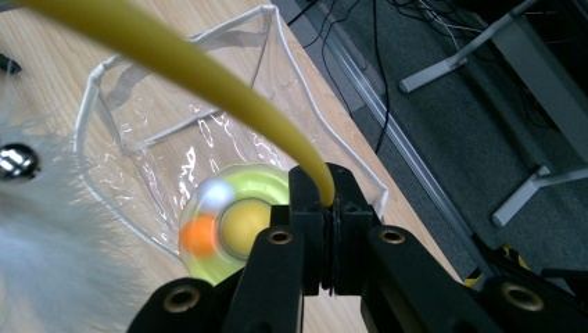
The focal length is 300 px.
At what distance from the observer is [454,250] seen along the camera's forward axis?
1.323 meters

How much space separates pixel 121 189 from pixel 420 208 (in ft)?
4.051

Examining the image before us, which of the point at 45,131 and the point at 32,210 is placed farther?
the point at 45,131

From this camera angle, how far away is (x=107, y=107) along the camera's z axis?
1.403ft

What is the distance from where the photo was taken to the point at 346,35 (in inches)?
57.87

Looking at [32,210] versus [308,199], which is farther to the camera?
[32,210]

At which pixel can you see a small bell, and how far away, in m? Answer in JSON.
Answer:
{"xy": [15, 160], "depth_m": 0.363}

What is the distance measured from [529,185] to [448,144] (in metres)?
0.478

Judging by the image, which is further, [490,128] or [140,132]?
[490,128]

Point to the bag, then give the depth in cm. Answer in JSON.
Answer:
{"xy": [172, 131], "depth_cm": 44.2}

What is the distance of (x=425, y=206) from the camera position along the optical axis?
1345 mm

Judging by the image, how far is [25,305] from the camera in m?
0.344

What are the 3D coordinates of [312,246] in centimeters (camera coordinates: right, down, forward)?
(0.5, 2.2, 8.1)

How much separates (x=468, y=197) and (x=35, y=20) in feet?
5.248

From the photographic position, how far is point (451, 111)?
60.82 inches

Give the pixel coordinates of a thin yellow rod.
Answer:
(208,77)

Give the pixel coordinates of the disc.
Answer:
(229, 225)

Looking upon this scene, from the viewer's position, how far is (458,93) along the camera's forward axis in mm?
1598

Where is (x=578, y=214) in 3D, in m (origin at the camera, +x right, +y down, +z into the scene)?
(1.543, 0.260, 1.620)

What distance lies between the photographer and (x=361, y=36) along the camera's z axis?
4.914ft

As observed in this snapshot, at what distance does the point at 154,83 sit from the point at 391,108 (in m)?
1.199
